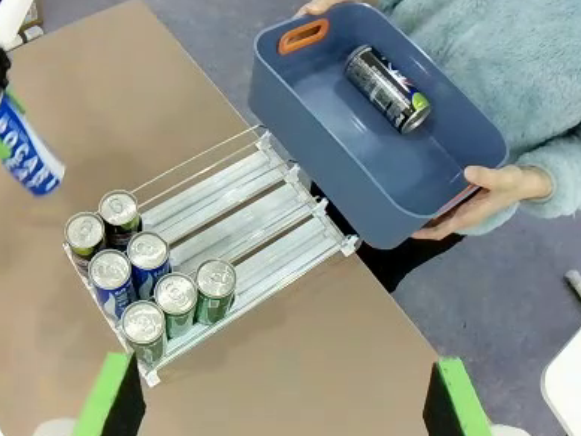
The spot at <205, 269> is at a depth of 0.648 m.
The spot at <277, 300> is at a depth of 0.791 m.
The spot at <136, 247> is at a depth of 0.640 m.
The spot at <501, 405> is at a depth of 1.741 m.
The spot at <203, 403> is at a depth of 0.704 m.
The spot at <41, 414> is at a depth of 0.649 m.
